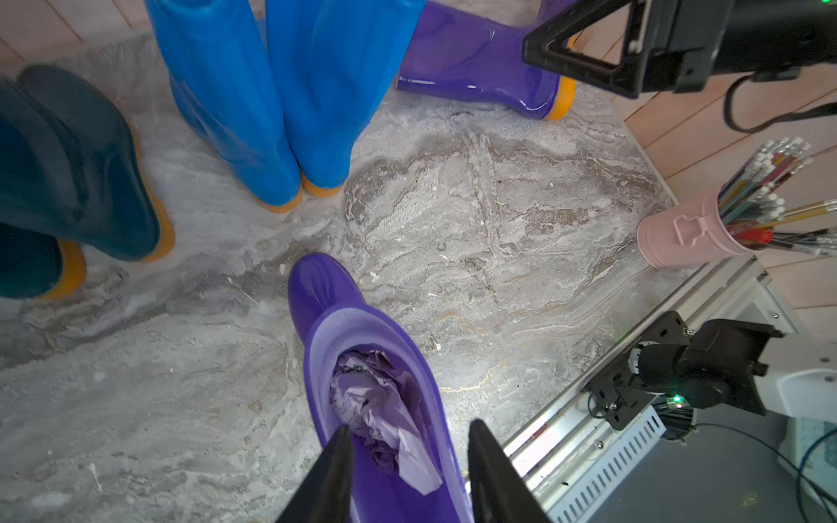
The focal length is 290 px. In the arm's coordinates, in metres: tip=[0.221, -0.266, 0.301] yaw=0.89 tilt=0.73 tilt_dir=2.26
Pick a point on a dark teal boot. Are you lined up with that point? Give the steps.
Dark teal boot: at (74, 191)
Where the gripper would land, going straight down: (385, 391)
Error right in the picture: about -0.246 m
Error up in the picture: about 0.138 m
Picture right, in the arm's axes = (cos(yaw), sin(yaw)) = (cos(0.89), sin(0.89)) = (0.629, 0.777)
Picture up, in the arm's axes = (-sin(yaw), cos(yaw)) = (-0.777, 0.629)
Move = error right * picture right + error up * picture up = -0.246 * (0.629, 0.777) + 0.138 * (-0.777, 0.629) = (-0.262, -0.104) m
New position = tip + move = (0.221, -0.266) + (-0.262, -0.104) = (-0.041, -0.370) m
Length of the move = sqrt((-0.262)^2 + (-0.104)^2) = 0.282 m
Lined up (within 0.02 m)? 0.282 >= 0.02, so no
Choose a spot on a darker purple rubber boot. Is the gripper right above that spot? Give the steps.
Darker purple rubber boot: at (318, 273)
Where the gripper would land, going straight down: (385, 391)
Error right in the picture: about -0.066 m
Error up in the picture: about 0.102 m
Picture right, in the arm's axes = (cos(yaw), sin(yaw)) = (cos(0.89), sin(0.89)) = (0.629, 0.777)
Picture up, in the arm's axes = (-sin(yaw), cos(yaw)) = (-0.777, 0.629)
Move = error right * picture right + error up * picture up = -0.066 * (0.629, 0.777) + 0.102 * (-0.777, 0.629) = (-0.121, 0.013) m
New position = tip + move = (0.221, -0.266) + (-0.121, 0.013) = (0.100, -0.253) m
Length of the move = sqrt((-0.121)^2 + 0.013^2) = 0.122 m
Lined up (within 0.02 m)? 0.122 >= 0.02, so no
